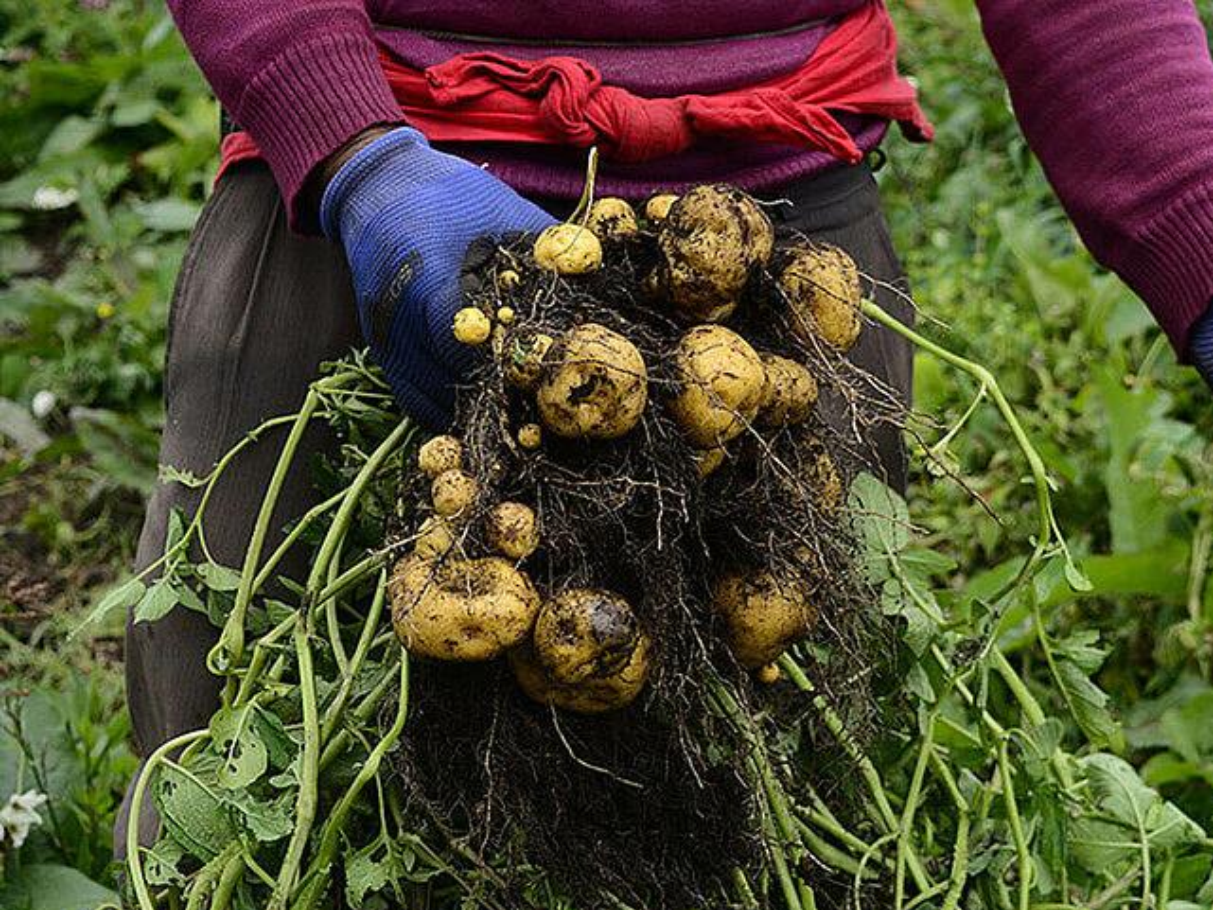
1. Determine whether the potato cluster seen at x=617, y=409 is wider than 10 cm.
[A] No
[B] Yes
B
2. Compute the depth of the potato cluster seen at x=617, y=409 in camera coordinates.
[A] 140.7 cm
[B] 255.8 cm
A
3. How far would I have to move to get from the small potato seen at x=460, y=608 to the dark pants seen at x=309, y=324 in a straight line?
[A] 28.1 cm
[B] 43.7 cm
B
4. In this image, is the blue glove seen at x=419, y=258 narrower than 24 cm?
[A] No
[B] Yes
B
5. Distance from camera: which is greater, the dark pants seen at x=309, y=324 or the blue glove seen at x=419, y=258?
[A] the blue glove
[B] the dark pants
B
